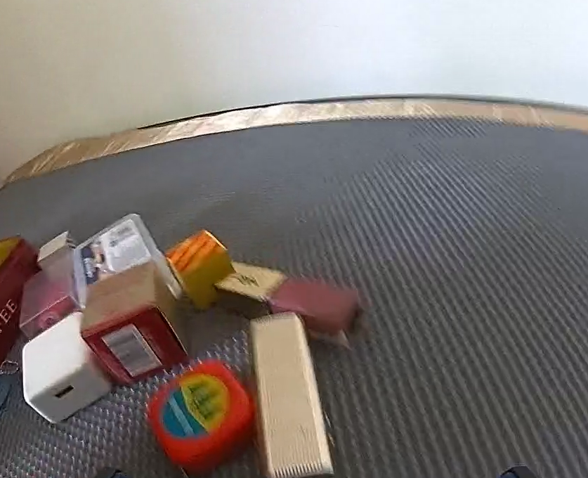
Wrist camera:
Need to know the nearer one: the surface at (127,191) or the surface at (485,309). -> surface at (485,309)
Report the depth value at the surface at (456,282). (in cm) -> 24.9
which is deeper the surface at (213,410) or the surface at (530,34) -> surface at (530,34)
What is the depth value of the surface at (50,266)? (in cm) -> 31.9
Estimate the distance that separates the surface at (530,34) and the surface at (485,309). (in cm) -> 46.3
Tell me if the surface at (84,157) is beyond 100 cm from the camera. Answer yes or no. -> no
